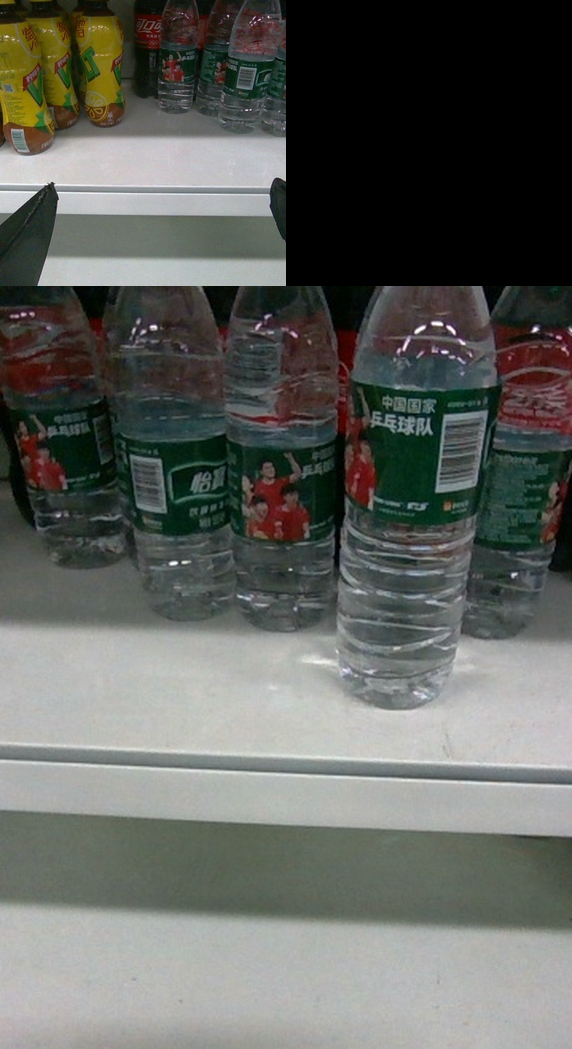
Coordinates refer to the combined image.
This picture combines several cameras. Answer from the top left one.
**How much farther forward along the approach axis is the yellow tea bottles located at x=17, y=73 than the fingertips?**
22.1 cm

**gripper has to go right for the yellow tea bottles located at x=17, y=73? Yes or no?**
no

